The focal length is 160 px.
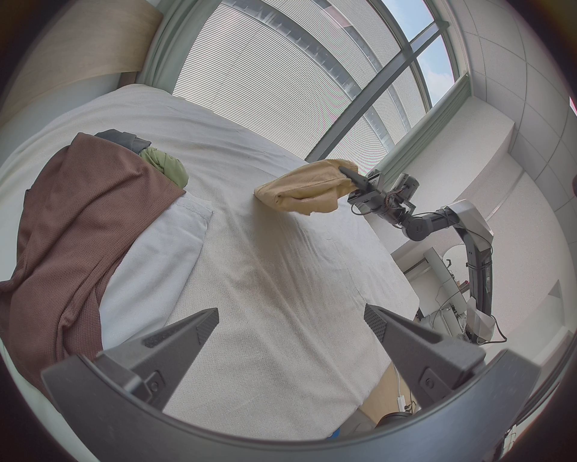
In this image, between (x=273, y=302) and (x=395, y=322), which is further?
(x=273, y=302)

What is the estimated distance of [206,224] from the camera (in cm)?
26.8

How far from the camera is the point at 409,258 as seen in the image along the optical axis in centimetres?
200.5

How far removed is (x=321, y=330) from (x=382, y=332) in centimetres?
25.6

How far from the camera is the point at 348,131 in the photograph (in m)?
1.289

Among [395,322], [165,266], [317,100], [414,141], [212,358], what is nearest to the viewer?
[395,322]

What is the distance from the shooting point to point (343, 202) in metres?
1.107

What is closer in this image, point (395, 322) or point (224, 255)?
point (395, 322)

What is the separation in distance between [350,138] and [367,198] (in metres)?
1.369

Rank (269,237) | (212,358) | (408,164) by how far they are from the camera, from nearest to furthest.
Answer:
1. (212,358)
2. (269,237)
3. (408,164)

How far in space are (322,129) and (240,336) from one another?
1646mm

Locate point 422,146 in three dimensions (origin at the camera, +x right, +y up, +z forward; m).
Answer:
(1.739, 1.112, 1.473)

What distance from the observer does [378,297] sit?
1.691 ft

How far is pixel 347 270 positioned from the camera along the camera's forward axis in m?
0.502

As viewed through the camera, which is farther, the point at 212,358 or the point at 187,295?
the point at 187,295

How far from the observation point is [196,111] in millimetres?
642

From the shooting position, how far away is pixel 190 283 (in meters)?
0.201

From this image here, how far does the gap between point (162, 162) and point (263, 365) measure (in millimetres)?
391

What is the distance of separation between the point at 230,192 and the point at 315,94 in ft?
4.188

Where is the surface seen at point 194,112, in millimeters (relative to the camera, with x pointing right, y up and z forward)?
(-489, 620, 610)

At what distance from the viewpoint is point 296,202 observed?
32.0 cm

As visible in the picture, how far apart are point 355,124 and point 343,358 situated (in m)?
1.714

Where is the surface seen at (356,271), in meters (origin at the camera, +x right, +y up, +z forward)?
(0.251, -0.144, 0.535)
